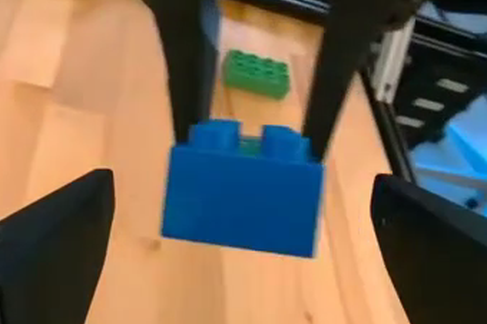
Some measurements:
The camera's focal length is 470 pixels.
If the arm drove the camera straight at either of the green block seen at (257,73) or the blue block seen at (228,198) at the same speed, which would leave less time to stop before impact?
the blue block
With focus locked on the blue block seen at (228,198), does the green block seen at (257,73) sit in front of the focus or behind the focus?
behind the focus
